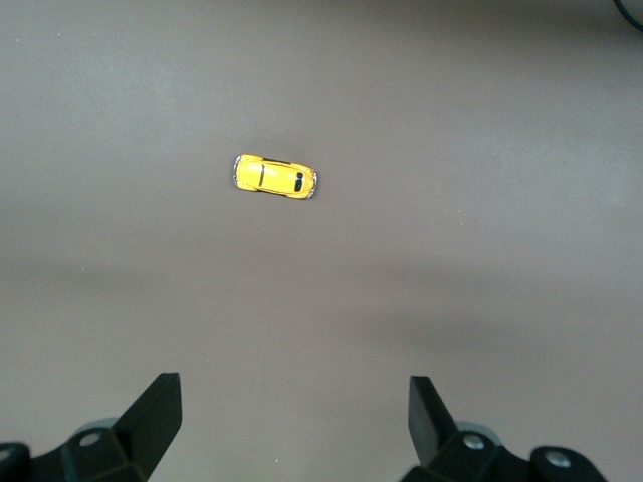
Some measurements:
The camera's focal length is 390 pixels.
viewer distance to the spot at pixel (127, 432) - 0.113 metres
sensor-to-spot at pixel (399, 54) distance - 0.524 metres
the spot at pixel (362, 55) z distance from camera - 0.523 metres
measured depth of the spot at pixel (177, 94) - 0.525 metres
